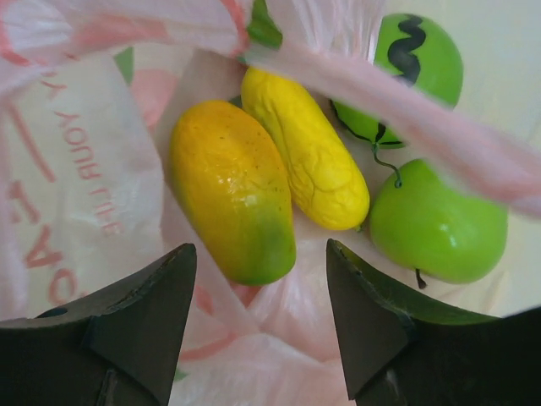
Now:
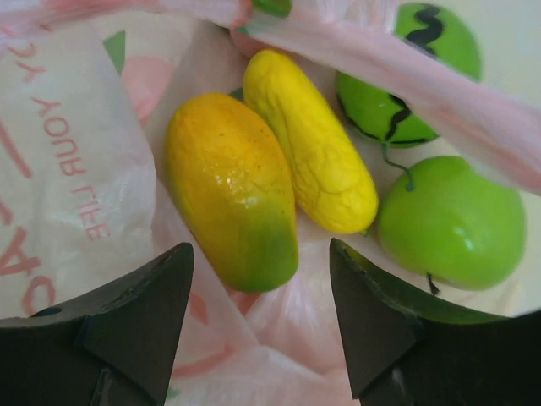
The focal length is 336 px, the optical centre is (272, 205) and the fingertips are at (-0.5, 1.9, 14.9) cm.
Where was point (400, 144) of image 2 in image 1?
[389, 144]
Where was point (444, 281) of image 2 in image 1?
[431, 275]
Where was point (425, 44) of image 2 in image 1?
[409, 52]
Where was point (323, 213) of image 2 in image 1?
[317, 210]
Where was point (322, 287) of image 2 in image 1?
[320, 282]
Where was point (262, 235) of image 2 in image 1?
[261, 231]
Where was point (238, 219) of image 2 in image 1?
[238, 216]
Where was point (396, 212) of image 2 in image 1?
[386, 210]
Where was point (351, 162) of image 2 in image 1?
[343, 162]
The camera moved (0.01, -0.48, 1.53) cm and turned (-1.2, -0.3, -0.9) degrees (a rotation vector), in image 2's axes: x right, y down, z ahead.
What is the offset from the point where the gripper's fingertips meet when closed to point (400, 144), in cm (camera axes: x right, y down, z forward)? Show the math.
Same point in image 1: (389, 144)
Lens distortion: small
Without the rotation = (389, 144) rotated by (1.2, 0.3, 0.9) degrees = (392, 138)
Parallax in x = 392 − 400 = -8 px, too small to triangulate
Depth by eye ≈ 22.3 cm
Right of the camera = (x − centre x) × depth ÷ focal length = (400 − 272) × 22.3 ÷ 336 = 8.5 cm
Down from the camera = (y − centre y) × depth ÷ focal length = (144 − 205) × 22.3 ÷ 336 = -4.0 cm
Offset = (right, down, depth) − fingertips = (8.5, -4.0, 22.3) − (-0.5, 1.9, 14.9) = (9.0, -5.9, 7.4) cm
Between the fingers? no
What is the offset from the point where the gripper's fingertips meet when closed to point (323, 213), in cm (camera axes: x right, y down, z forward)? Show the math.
Same point in image 1: (317, 210)
Lens distortion: small
Without the rotation = (317, 210) rotated by (1.2, 0.3, 0.9) degrees = (319, 204)
Parallax in y = 204 − 213 = -9 px, too small to triangulate
Depth by eye ≈ 19.7 cm
Right of the camera = (x − centre x) × depth ÷ focal length = (323 − 272) × 19.7 ÷ 336 = 3.0 cm
Down from the camera = (y − centre y) × depth ÷ focal length = (213 − 205) × 19.7 ÷ 336 = 0.5 cm
Offset = (right, down, depth) − fingertips = (3.0, 0.5, 19.7) − (-0.5, 1.9, 14.9) = (3.5, -1.4, 4.8) cm
Between the fingers? no
